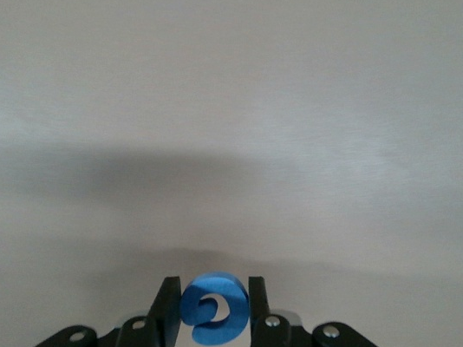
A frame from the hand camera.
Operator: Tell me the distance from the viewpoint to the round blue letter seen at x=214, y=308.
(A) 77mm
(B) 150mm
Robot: (B) 150mm
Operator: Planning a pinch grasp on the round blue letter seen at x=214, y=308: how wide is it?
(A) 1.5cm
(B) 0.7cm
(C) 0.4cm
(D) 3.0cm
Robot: (D) 3.0cm
